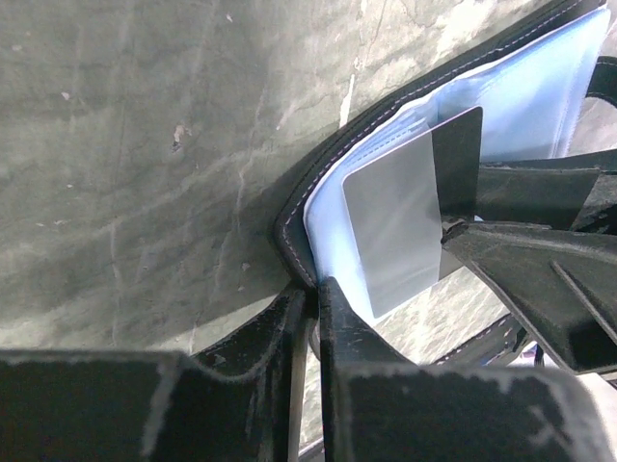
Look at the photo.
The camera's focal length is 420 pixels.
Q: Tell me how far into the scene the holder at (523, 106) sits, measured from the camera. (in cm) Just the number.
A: 15.0
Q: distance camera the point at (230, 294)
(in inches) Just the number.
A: 5.4
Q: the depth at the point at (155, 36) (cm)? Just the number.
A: 8.2
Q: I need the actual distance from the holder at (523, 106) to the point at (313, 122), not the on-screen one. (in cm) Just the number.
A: 8.7
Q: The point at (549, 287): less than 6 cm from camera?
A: no
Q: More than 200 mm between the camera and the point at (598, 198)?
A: no
